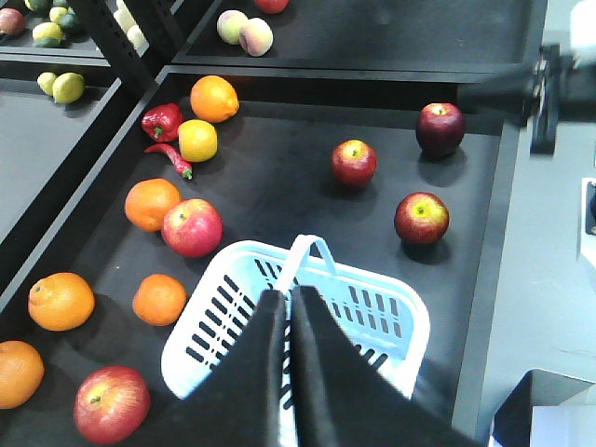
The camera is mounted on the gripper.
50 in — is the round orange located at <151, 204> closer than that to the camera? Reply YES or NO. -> YES
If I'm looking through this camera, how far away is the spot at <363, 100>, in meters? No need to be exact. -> 0.87 m
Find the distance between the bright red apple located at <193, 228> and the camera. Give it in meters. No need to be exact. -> 0.72 m
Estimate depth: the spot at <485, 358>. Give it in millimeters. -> 523 mm
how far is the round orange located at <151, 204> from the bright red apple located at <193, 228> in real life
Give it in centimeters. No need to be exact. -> 11 cm
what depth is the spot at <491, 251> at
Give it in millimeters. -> 587 mm
